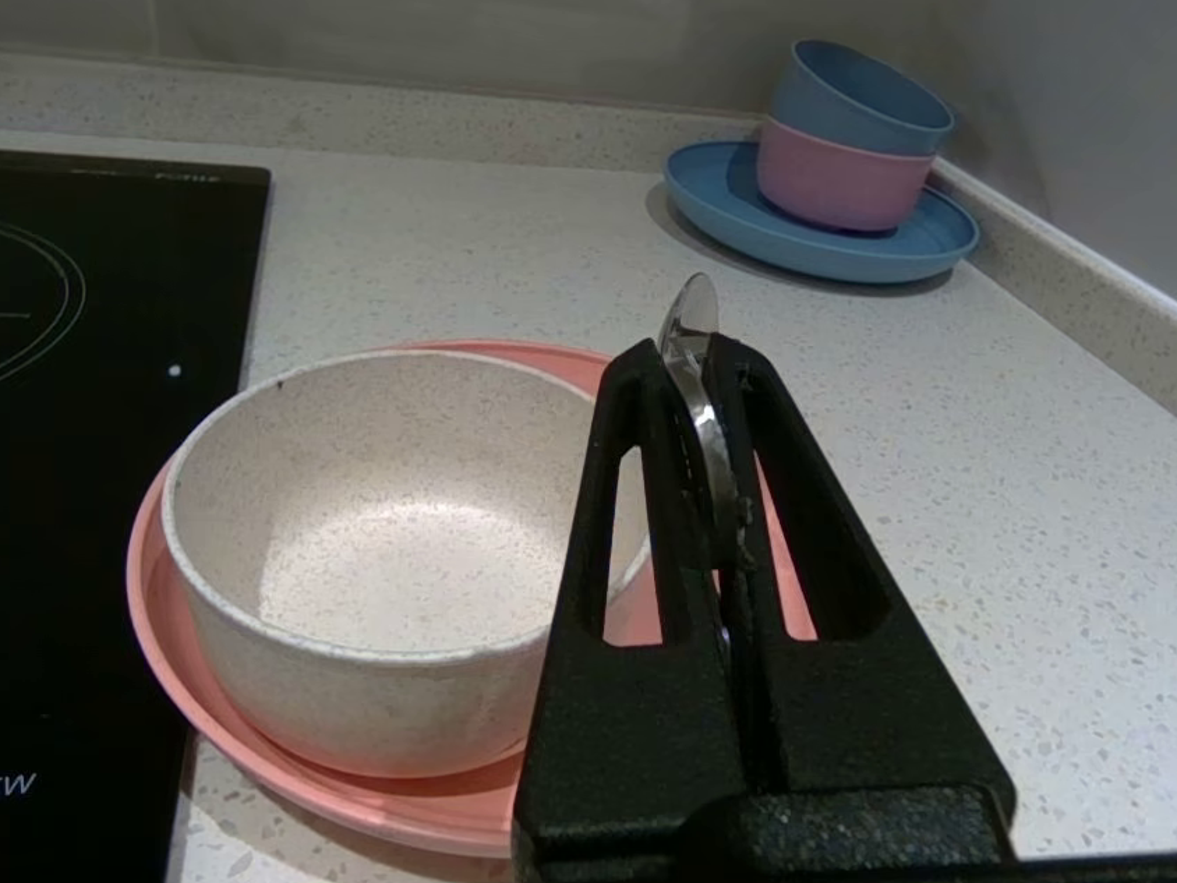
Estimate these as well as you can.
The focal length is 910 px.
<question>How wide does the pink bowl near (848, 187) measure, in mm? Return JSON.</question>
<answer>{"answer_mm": 53}</answer>
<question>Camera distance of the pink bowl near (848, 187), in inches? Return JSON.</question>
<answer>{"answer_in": 22.9}</answer>
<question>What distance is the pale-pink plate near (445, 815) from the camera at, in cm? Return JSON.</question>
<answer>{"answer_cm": 19.6}</answer>
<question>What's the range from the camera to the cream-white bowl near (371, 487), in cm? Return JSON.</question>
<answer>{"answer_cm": 28.0}</answer>
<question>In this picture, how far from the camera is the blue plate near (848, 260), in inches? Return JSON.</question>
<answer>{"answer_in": 20.7}</answer>
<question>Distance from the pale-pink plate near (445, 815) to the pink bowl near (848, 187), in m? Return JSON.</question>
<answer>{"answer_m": 0.483}</answer>
